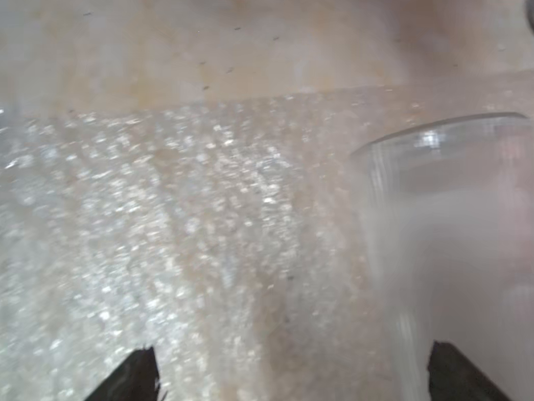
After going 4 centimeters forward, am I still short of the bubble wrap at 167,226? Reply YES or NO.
YES

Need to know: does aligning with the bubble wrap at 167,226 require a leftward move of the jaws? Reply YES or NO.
YES

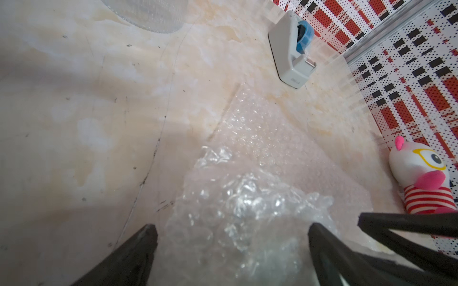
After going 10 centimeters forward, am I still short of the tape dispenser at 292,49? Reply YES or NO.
YES

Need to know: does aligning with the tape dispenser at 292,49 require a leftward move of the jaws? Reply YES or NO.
NO

